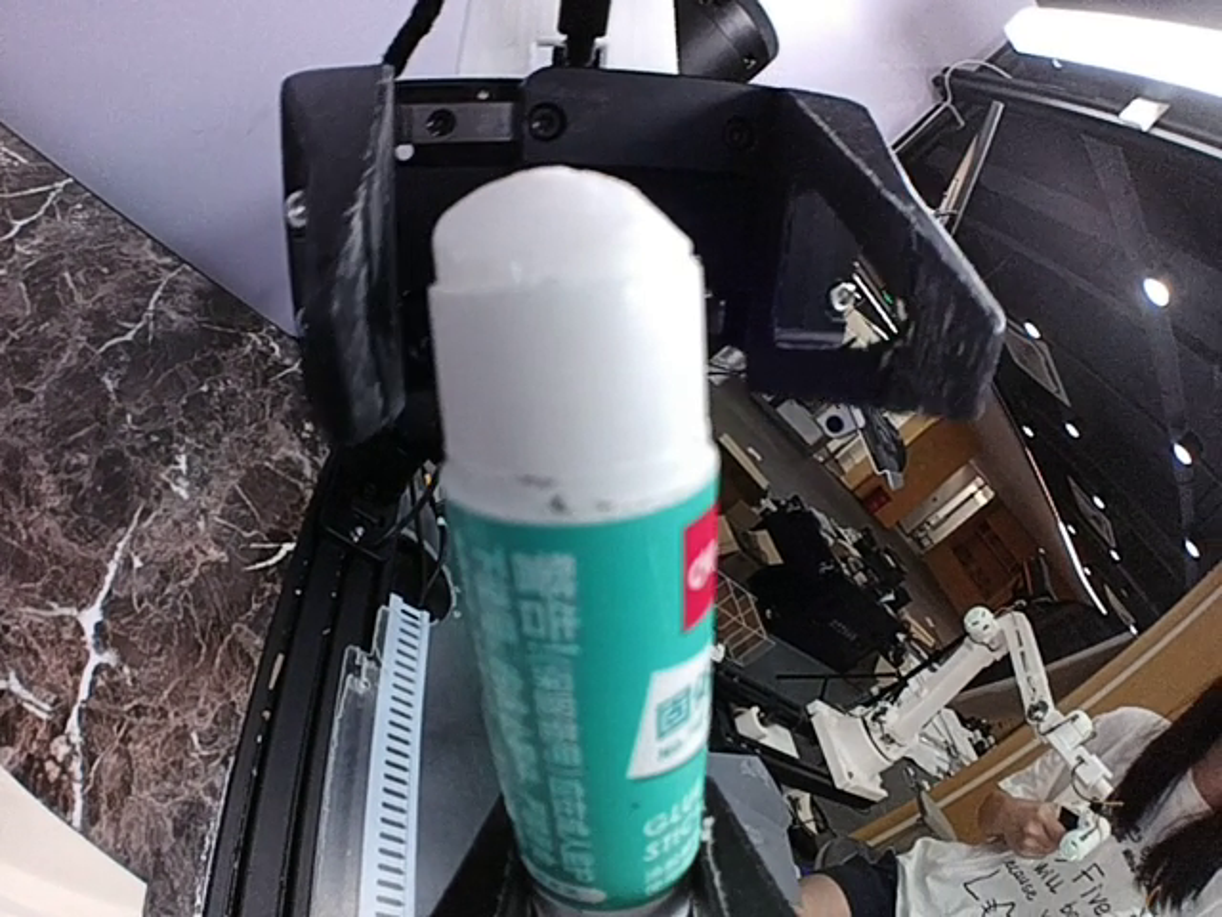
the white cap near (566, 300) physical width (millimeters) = 20
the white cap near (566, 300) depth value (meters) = 0.043
